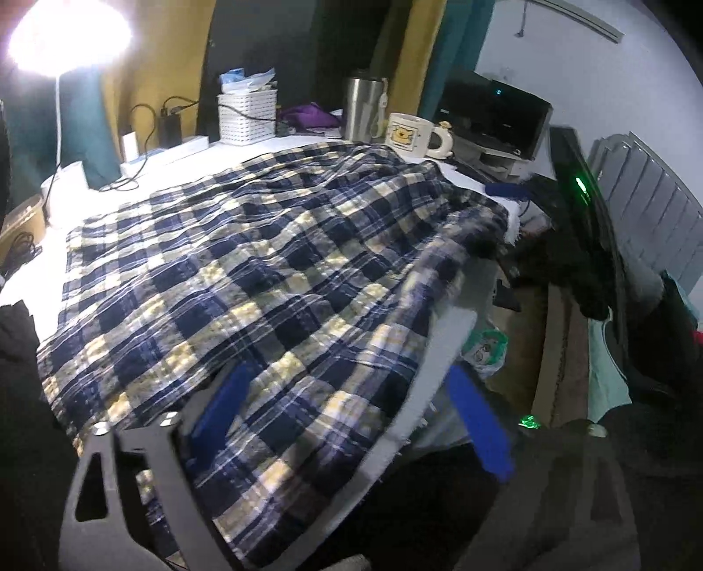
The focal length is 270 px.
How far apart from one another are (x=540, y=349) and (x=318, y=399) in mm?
1359

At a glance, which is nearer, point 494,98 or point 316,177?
point 316,177

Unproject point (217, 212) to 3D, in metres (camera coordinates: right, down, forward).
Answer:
(-0.144, -0.084, 0.257)

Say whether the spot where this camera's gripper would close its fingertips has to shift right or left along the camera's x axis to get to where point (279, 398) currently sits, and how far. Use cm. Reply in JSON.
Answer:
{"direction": "left", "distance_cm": 3.9}

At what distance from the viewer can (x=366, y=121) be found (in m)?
0.48

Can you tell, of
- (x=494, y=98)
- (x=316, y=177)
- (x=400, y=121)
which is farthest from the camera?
(x=494, y=98)

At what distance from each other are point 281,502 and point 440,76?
3.798 feet

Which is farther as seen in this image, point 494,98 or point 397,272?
point 494,98

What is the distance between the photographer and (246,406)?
12.6 centimetres

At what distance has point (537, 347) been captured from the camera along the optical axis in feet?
3.56

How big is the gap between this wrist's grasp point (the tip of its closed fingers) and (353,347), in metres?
0.03

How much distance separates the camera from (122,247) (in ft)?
0.66

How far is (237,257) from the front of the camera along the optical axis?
18.4 centimetres

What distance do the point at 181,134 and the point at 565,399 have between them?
4.260 ft

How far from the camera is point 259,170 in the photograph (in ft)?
1.11

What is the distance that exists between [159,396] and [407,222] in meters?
0.27

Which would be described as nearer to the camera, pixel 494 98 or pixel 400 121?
pixel 400 121

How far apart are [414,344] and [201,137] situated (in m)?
0.56

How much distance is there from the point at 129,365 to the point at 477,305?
272 millimetres

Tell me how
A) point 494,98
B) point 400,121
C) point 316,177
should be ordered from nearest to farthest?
point 316,177
point 400,121
point 494,98

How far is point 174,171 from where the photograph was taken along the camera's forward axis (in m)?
0.36

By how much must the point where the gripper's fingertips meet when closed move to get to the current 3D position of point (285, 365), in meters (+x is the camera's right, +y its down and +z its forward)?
(-0.038, 0.009, 0.020)

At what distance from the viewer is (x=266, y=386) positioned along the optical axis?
13.8 centimetres

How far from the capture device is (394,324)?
16.3 cm

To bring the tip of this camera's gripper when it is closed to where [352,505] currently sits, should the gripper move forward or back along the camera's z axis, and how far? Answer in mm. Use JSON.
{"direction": "back", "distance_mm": 19}

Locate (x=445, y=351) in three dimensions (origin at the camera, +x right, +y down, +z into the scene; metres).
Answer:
(0.071, 0.045, 0.191)

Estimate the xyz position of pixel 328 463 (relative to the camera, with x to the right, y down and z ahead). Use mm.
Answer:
(-11, 79, 106)
